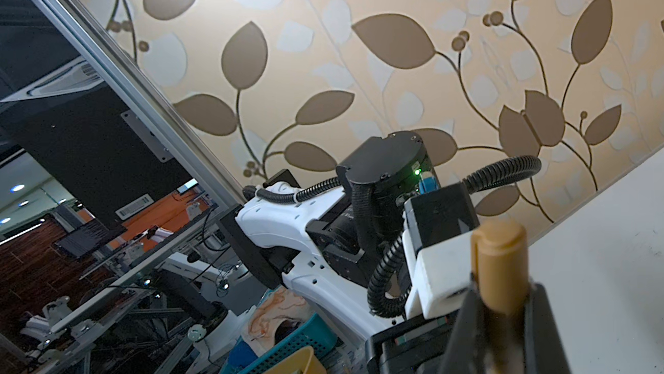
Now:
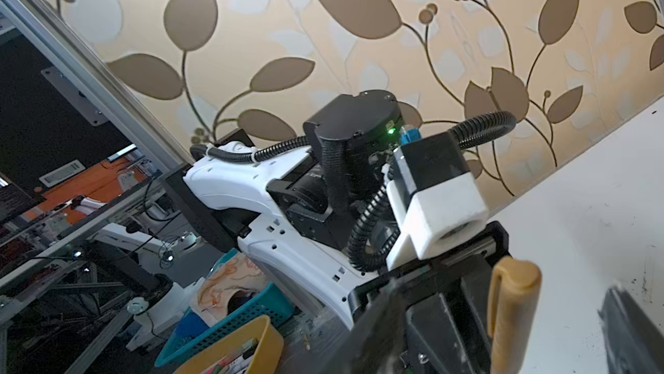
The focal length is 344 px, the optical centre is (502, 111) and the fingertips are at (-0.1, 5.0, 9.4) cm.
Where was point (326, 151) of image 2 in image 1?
[356, 194]
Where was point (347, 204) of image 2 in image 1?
[376, 244]
